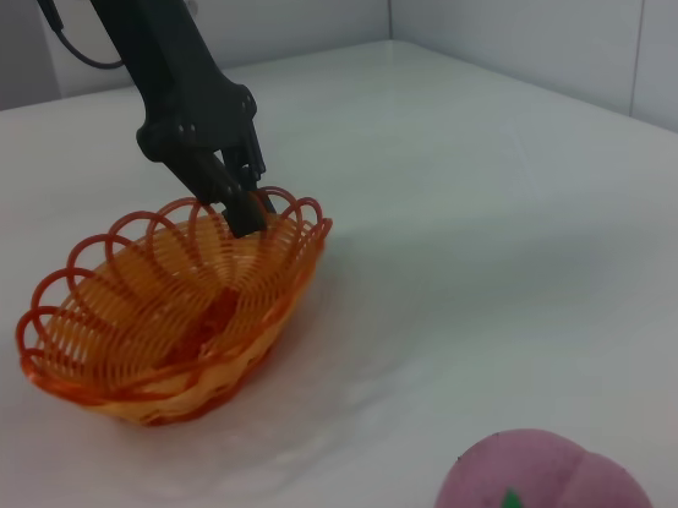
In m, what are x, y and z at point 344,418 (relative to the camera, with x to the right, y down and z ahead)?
(0.002, 0.070, 0.314)

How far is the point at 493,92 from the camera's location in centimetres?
70.4

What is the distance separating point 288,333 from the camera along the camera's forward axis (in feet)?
1.227

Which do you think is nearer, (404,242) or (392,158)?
(404,242)

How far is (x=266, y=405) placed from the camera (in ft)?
1.071

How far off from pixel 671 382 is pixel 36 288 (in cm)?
31.7

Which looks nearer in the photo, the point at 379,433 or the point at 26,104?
the point at 379,433

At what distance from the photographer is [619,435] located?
29.1 cm

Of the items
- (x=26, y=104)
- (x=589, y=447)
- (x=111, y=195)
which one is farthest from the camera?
(x=26, y=104)

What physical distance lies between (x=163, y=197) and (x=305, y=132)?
0.505 feet

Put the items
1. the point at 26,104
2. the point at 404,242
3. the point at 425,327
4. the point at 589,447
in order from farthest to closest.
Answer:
the point at 26,104 → the point at 404,242 → the point at 425,327 → the point at 589,447

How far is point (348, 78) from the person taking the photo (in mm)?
784

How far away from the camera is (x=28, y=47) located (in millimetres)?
810

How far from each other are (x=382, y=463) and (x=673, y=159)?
0.358m

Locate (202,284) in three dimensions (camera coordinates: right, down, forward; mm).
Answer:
(-70, 16, 384)

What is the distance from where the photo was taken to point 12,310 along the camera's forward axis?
0.420m

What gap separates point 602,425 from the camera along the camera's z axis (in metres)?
0.297

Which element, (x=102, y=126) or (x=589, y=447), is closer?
(x=589, y=447)

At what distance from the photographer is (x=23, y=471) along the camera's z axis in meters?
0.305

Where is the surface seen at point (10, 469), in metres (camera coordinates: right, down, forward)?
(-0.133, 0.087, 0.307)

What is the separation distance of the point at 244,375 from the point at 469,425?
0.107m

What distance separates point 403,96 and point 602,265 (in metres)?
0.356

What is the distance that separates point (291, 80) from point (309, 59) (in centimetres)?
9.0
